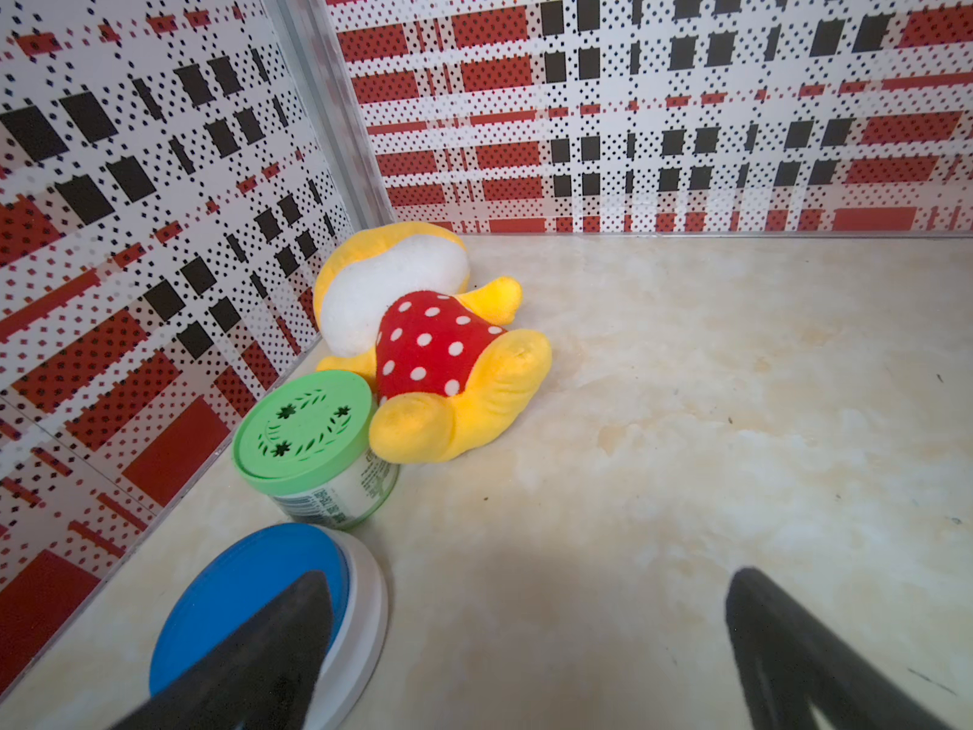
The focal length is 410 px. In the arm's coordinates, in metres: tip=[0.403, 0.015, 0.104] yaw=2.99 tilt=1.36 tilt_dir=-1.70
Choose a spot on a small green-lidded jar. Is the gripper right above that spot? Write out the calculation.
Small green-lidded jar: at (304, 457)
Where the gripper would land: (556, 711)
Offset right in the picture: about -0.112 m
Offset up in the picture: about 0.082 m
Picture right, in the arm's axes = (cos(yaw), sin(yaw)) = (cos(2.99), sin(2.99)) = (-0.989, 0.151)
Picture up, in the arm's axes = (-sin(yaw), cos(yaw)) = (-0.151, -0.989)
Move = offset right * picture right + offset up * picture up = -0.112 * (-0.989, 0.151) + 0.082 * (-0.151, -0.989) = (0.098, -0.098) m
Target = tip + move = (0.403, 0.015) + (0.098, -0.098) = (0.501, -0.083) m
Length of the move = sqrt(0.098^2 + (-0.098)^2) = 0.139 m
Lined up (within 0.02 m)? 0.139 >= 0.02, so no
